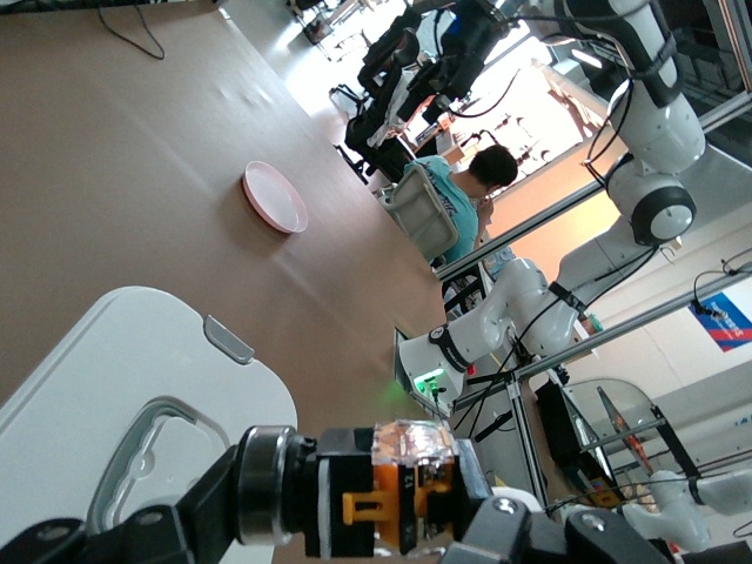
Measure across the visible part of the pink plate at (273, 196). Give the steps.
Actual size ≈ 18.5 cm
Edge pixels: (245, 169), (304, 228)
Apparent size = √((304 - 245)² + (228 - 169)²) = 83 px
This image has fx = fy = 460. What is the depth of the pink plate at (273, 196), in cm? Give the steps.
Distance = focal length × actual size / apparent size = 460 × 18.5 / 83 = 102.5 cm
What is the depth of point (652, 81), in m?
0.668
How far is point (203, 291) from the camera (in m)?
0.709
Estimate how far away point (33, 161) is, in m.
0.575
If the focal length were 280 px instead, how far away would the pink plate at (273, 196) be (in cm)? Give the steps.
Distance = focal length × actual size / apparent size = 280 × 18.5 / 83 = 62.4 cm
